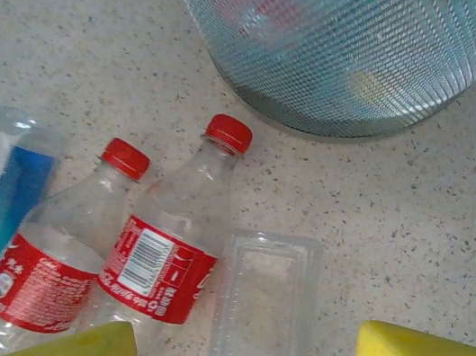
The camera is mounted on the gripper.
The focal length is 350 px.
**If the gripper must move away from the red cap at (119,155), should it shift left or right in this view?**
right

**To tow the bottle at (33,292) further from the centre of the photo, which side of it should the rope be tied to, left or right?**
left

**If a grasp were aimed at the exact centre of this view, on which side of the red cap at (119,155) would the gripper close, left or right?**
right

